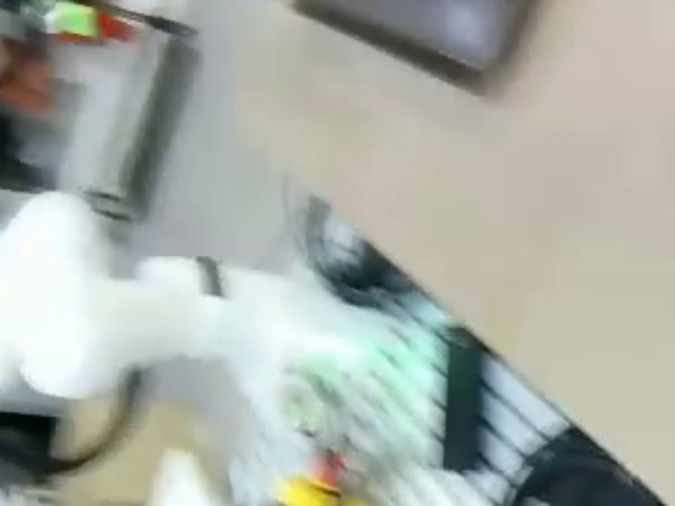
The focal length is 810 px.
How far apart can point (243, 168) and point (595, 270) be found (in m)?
2.80

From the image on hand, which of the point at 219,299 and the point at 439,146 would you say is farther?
the point at 219,299

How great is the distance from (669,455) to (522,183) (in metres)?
0.23

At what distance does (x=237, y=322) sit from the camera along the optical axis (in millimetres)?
897

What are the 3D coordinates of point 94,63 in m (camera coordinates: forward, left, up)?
(4.010, 1.268, 0.990)

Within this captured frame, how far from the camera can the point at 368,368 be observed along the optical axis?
929 mm

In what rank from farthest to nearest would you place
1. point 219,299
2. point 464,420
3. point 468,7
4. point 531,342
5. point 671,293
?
point 219,299 → point 464,420 → point 468,7 → point 531,342 → point 671,293

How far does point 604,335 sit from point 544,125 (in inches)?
6.48

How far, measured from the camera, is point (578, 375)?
49.6cm

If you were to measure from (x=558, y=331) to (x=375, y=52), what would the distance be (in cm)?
37.5

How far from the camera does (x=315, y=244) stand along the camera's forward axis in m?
1.03

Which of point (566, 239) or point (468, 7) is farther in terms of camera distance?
point (468, 7)

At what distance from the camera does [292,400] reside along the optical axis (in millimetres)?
945

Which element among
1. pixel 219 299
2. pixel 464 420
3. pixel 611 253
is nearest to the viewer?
pixel 611 253

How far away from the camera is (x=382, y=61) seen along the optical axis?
0.76 metres

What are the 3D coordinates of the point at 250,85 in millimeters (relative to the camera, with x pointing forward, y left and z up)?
(1017, 114, 213)

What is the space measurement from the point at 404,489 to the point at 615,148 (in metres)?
0.49

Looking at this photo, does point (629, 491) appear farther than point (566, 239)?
Yes

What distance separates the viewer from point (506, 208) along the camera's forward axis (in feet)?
1.91

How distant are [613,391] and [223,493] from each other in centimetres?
84.6

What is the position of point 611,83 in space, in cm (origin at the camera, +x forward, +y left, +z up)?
(51.6, -17.9, 11.8)

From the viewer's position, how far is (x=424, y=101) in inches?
27.29

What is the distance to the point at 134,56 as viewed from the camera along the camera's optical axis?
4.08 metres
